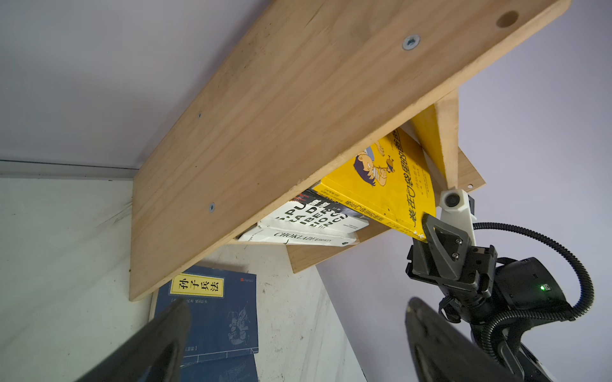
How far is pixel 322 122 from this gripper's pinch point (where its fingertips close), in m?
0.12

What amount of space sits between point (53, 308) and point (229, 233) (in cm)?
24.5

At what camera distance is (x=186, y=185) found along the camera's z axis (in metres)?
0.26

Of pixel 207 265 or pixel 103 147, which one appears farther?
pixel 207 265

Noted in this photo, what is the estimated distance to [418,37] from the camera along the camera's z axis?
4.95 inches

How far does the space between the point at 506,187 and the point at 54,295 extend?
0.85 m

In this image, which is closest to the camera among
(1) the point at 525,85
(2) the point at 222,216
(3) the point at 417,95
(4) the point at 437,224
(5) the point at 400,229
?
(3) the point at 417,95

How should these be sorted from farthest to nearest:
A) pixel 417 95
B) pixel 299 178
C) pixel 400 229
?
pixel 400 229, pixel 299 178, pixel 417 95

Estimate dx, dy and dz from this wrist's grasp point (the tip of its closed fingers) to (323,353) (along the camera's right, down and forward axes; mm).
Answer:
(61, 344, 456)

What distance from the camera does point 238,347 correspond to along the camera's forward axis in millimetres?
365

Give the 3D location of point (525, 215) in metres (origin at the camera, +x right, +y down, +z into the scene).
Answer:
(0.540, 0.061, 0.514)

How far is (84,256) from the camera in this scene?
288 millimetres

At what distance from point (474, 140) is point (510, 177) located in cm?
11.5

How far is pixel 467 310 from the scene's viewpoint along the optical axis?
30.8 centimetres

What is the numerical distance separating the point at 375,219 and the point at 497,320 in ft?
0.84

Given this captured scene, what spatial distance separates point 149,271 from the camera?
0.903 feet

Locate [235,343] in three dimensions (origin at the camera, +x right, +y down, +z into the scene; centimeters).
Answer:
(-10.9, 24.7, 36.4)

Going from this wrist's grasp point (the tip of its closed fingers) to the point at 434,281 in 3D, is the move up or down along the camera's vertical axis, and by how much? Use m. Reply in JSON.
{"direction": "down", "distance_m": 0.069}

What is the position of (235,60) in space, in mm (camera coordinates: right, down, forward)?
(-76, -140, 251)

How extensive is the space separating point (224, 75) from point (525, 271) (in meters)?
0.46

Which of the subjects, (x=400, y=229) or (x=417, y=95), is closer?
(x=417, y=95)

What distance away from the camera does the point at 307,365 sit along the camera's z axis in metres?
0.49

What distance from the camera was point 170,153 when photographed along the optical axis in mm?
310

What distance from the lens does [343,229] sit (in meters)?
0.32

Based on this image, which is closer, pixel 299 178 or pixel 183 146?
pixel 299 178

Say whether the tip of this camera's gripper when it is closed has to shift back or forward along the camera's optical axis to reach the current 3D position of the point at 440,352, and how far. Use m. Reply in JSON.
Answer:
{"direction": "back", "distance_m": 0.020}
